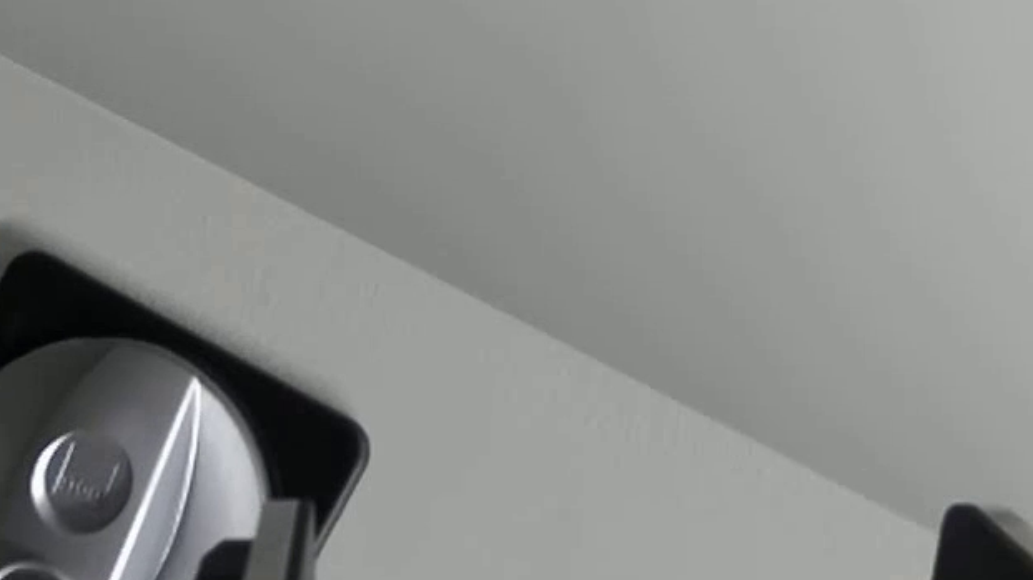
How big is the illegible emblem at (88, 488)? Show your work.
True size: about 2.0 cm
Opposite edges: (88, 432), (88, 532)
Size in the image = 532 - 432 = 100 px
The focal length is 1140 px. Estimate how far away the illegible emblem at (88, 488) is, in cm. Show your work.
Distance from the camera = focal length * true size / size in the image = 1140 * 2.0 / 100 = 22.8 cm
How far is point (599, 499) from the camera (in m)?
0.221
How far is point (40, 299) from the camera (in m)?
0.241
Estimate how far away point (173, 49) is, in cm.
40.8
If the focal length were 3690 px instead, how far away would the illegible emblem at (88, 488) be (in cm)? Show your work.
Distance from the camera = focal length * true size / size in the image = 3690 * 2.0 / 100 = 73.8 cm
